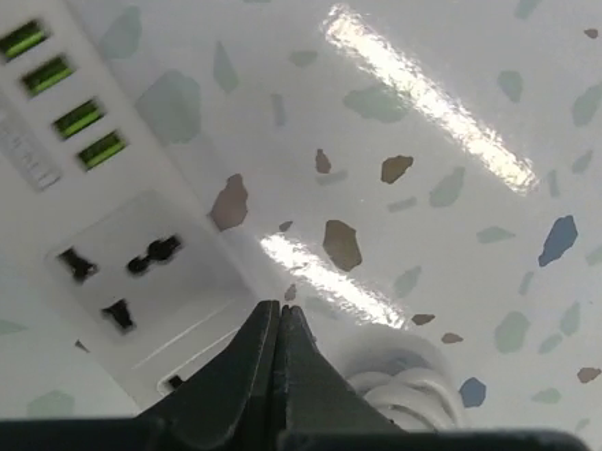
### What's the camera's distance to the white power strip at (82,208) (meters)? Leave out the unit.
0.171

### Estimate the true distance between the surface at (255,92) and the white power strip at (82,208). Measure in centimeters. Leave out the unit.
6.6

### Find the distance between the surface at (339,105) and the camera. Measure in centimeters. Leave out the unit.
17.3

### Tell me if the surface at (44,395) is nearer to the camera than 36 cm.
Yes.

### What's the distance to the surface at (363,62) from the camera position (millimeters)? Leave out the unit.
169

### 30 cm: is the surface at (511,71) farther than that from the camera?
No.

